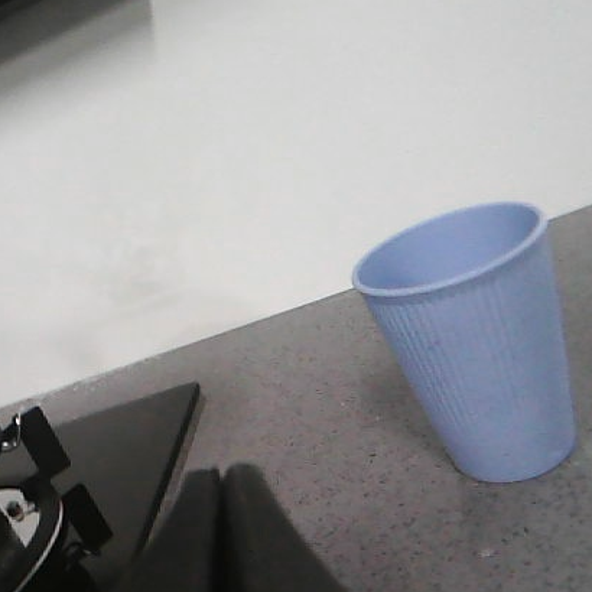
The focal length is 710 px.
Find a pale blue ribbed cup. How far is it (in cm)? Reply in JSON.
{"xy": [477, 342], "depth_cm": 28.1}
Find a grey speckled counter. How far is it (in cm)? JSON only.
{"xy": [368, 415], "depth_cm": 41.9}
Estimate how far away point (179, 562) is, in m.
0.08
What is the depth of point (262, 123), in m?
0.56
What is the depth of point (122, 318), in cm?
64.4
